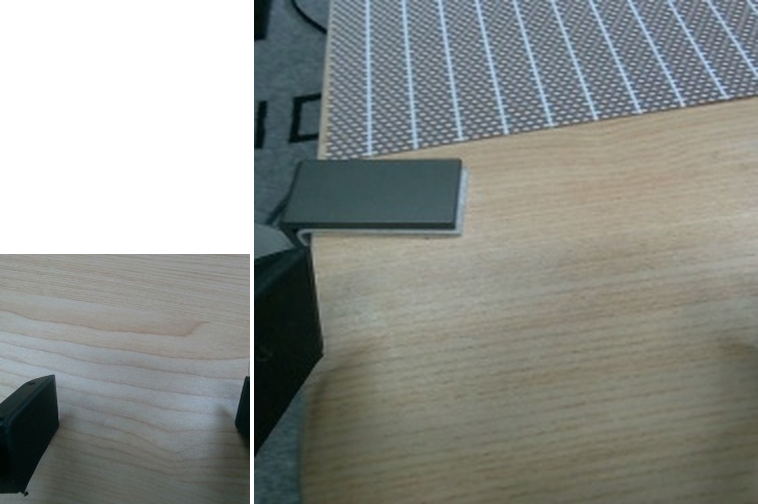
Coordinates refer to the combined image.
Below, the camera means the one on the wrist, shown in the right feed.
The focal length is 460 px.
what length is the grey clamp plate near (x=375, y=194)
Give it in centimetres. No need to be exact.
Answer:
5 cm, roughly.
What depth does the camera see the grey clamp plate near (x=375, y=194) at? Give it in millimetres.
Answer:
The grey clamp plate near (x=375, y=194) sits about 116 mm away.
